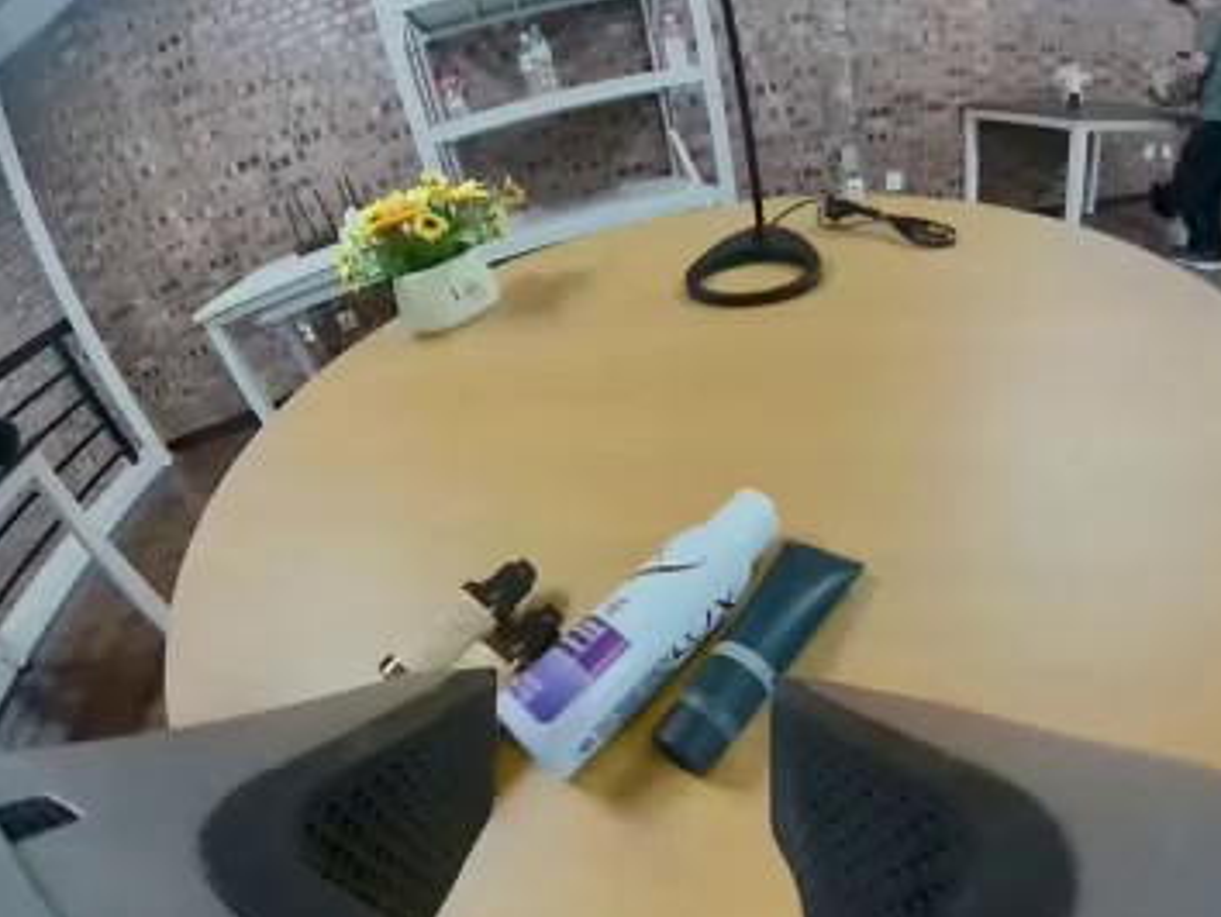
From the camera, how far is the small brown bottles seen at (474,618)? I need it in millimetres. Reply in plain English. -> From the lens, the small brown bottles seen at (474,618) is about 214 millimetres away.
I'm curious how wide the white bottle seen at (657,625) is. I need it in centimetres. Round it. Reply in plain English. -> A grasp on the white bottle seen at (657,625) requires a jaw opening of about 4 centimetres.
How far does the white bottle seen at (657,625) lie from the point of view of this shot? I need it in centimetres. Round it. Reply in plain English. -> The distance from the camera to the white bottle seen at (657,625) is 19 centimetres.
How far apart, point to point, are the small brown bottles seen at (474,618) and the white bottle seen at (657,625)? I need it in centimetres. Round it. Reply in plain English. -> Between the small brown bottles seen at (474,618) and the white bottle seen at (657,625), the distance is 8 centimetres.
